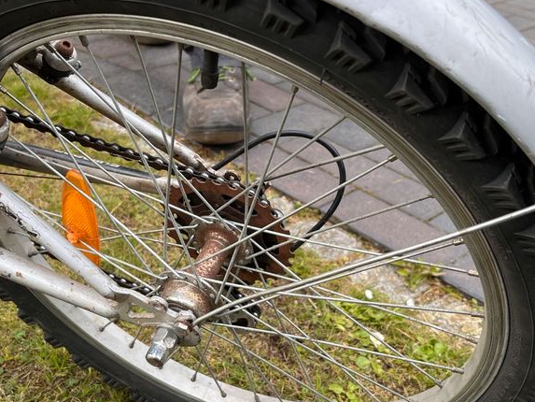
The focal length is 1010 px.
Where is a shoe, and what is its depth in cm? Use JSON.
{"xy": [215, 108], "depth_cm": 138.7}
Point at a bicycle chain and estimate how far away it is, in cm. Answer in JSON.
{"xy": [119, 154], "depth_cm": 93.7}
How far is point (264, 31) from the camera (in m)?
0.69
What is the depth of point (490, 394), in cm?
79.4
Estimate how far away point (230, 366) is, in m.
1.04
